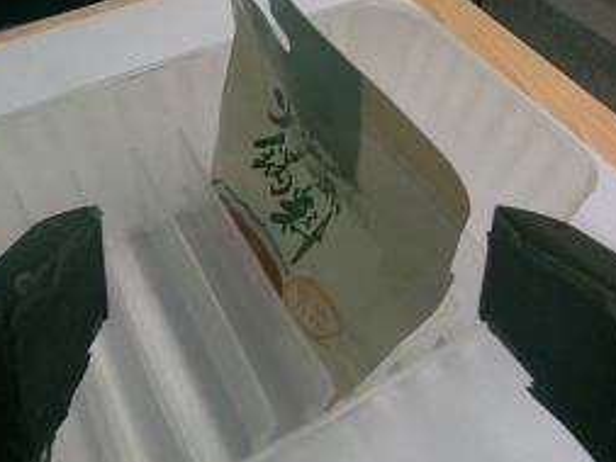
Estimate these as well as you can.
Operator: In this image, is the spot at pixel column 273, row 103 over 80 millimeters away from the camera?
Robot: yep
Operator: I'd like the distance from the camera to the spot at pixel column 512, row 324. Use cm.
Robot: around 9.1 centimeters
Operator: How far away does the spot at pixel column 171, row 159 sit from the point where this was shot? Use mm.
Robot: around 241 millimeters
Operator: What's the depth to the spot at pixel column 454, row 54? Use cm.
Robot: around 23.5 centimeters
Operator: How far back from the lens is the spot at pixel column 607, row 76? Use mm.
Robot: around 1344 millimeters
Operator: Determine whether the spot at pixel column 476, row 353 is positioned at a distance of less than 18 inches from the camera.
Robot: yep
